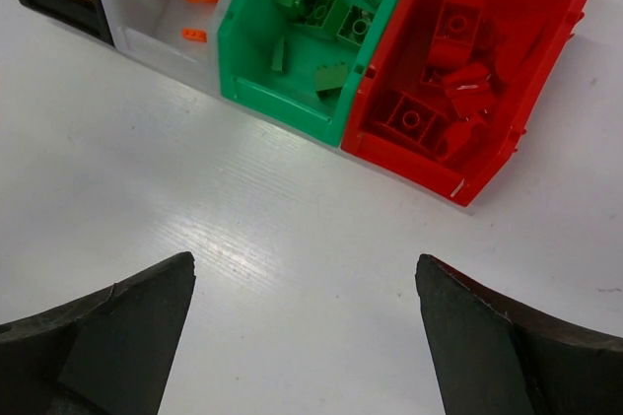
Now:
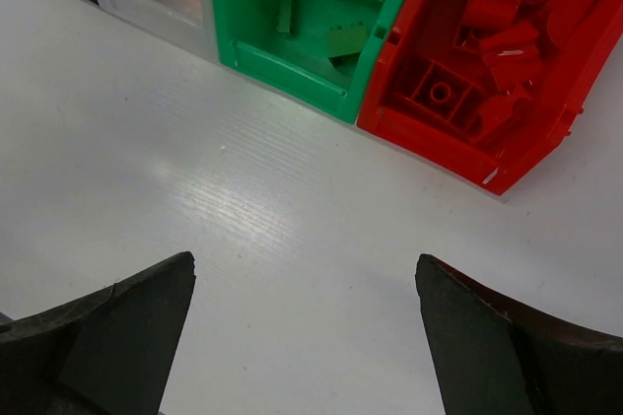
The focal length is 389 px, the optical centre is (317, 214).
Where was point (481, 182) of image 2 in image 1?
[449, 195]
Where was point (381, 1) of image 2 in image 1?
[359, 45]
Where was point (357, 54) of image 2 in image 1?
[340, 88]
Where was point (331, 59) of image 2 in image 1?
[318, 92]
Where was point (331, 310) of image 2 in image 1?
[320, 318]
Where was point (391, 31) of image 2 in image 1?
[368, 67]
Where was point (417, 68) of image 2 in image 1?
[391, 99]
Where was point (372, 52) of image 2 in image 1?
[352, 85]
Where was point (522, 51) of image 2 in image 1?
[477, 86]
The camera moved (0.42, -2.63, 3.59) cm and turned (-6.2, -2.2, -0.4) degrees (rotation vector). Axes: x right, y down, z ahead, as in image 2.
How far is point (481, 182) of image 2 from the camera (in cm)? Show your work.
In image 1: (449, 195)
Lens distortion: small
Corrected for the turn = (449, 195) rotated by (6.2, 2.2, 0.4) degrees = (468, 153)
Shift in y = 153 - 182 = -29 px
Pixels from centre = 153 - 214 = -61 px
Depth = (focal length * move down - pixels from centre * move ahead) / shift = (389 * (-2.63) - (-61) * 3.59) / (-29) = (-1023.07 - (-218.99)) / (-29) = -804.08 / (-29) = 27.7 cm
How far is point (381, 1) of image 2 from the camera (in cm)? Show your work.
In image 1: (359, 45)
Lens distortion: small
Corrected for the turn = (359, 45) rotated by (6.2, 2.2, 0.4) degrees = (378, -8)
Shift in y = -8 - 1 = -9 px, too small to triangulate
Depth ≈ 28.7 cm
